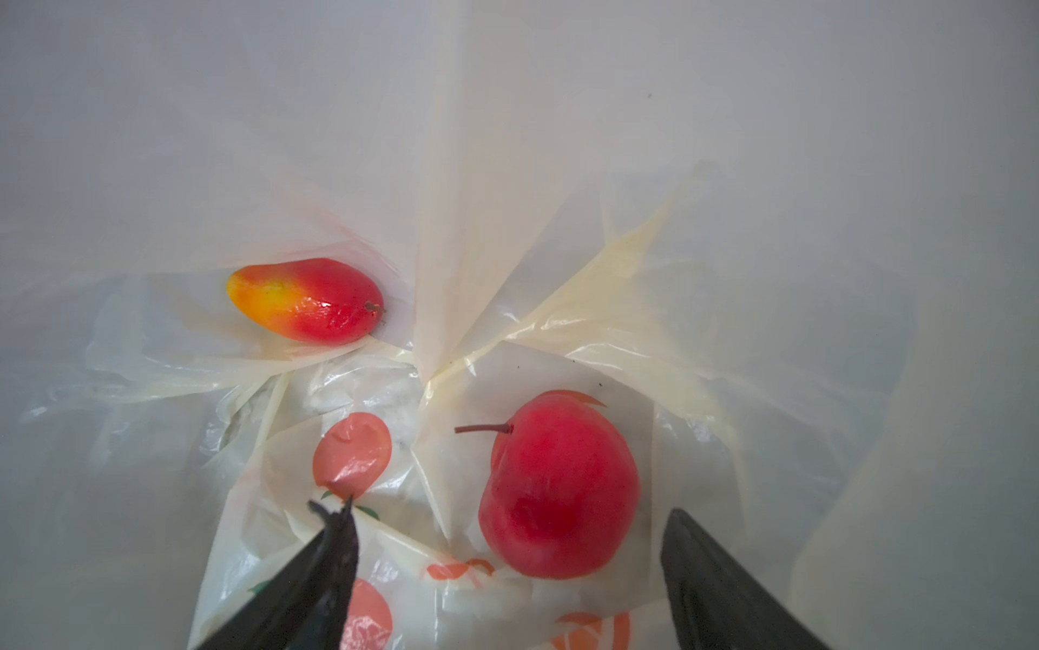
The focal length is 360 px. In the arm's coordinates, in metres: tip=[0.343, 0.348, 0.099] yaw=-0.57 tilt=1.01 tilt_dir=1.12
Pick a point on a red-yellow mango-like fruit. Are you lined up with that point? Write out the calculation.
Red-yellow mango-like fruit: at (307, 301)
Spot straight below the gripper: (544, 542)
Error right in the picture ≈ -0.111 m
Error up in the picture ≈ 0.097 m
Picture right, in the arm's axes = (cos(yaw), sin(yaw)) = (cos(-0.57), sin(-0.57)) = (0.842, -0.540)
Picture up, in the arm's axes = (-sin(yaw), cos(yaw)) = (0.540, 0.842)
Move = error right · picture right + error up · picture up = -0.111 · (0.842, -0.540) + 0.097 · (0.540, 0.842) = (-0.041, 0.142) m
New position = tip + move = (0.343, 0.348) + (-0.041, 0.142) = (0.302, 0.490) m
Distance to move = √((-0.041)² + 0.142²) = 0.148 m
Lined up (within 0.02 m)? 0.148 ≥ 0.02, so no
